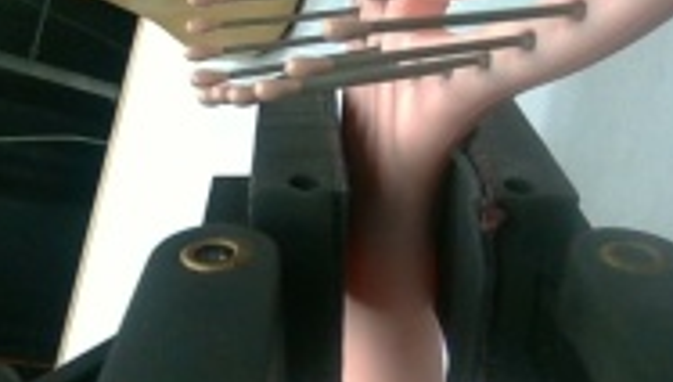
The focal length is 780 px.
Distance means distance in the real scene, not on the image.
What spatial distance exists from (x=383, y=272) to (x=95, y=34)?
1.710 meters

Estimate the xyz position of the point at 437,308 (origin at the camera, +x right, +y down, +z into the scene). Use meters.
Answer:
(0.013, 0.015, 0.103)

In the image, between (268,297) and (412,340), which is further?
(412,340)

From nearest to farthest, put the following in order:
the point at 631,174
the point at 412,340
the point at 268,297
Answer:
the point at 268,297
the point at 412,340
the point at 631,174

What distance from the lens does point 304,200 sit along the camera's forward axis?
87 millimetres

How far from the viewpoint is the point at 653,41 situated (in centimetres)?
13.2

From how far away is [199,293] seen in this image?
7.3 centimetres

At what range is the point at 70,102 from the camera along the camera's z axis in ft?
5.378

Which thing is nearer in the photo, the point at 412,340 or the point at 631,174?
the point at 412,340

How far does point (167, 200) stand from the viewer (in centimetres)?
33.4

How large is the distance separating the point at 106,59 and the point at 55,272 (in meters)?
0.472

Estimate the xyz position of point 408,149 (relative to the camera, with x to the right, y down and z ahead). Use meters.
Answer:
(0.009, -0.005, 0.100)

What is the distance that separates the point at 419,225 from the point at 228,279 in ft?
0.111

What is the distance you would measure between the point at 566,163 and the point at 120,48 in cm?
168.2

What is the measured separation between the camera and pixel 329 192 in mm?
87

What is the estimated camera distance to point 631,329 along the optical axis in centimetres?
6.6

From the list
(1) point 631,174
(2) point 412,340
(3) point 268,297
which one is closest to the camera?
(3) point 268,297

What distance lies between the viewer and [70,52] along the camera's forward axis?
1660 millimetres

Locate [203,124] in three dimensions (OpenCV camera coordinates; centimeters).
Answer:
(-5.4, -2.7, 31.6)

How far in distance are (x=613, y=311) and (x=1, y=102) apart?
169.3 cm

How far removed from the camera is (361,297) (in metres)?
0.102

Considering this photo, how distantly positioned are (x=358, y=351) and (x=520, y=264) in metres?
0.027
